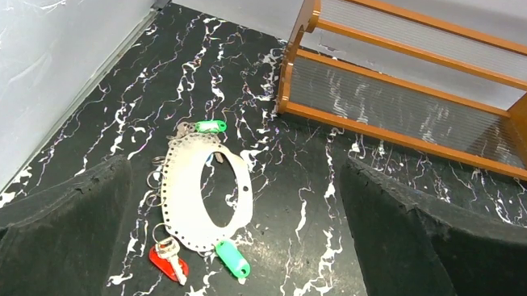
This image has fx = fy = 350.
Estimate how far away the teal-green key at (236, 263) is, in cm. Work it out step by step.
Physical size ≈ 4.6 cm
Endpoints: (220, 243), (246, 276)
Size in the image = √((246 - 220)² + (276 - 243)²) = 42 px
Depth = focal length · physical size / size in the image = 350 · 4.6 / 42 = 38.3 cm
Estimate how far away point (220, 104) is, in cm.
56.7
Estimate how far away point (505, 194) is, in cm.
57.1
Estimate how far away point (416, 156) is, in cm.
58.6
